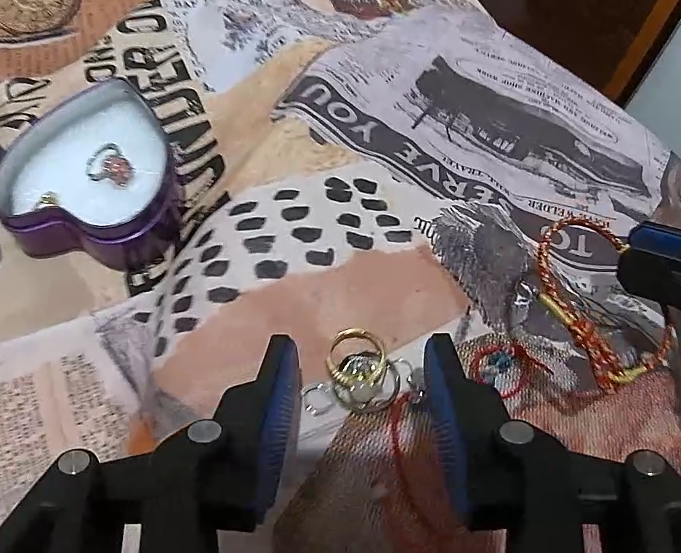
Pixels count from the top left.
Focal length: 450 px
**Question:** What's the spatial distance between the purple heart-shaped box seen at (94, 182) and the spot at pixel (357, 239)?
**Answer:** 12.6 centimetres

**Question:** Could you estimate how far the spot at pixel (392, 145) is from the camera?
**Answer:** 21.2 centimetres

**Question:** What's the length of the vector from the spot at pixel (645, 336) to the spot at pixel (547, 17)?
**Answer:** 212.7 centimetres

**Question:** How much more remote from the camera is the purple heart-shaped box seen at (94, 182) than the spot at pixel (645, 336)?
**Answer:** 3.8 centimetres

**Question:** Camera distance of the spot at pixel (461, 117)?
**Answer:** 25.3 centimetres

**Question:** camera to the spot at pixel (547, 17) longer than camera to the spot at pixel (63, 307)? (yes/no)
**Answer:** Yes

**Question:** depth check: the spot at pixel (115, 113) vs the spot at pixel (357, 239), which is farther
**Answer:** The spot at pixel (115, 113)

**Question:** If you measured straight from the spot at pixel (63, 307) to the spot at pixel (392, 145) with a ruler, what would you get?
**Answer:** 17.9 centimetres

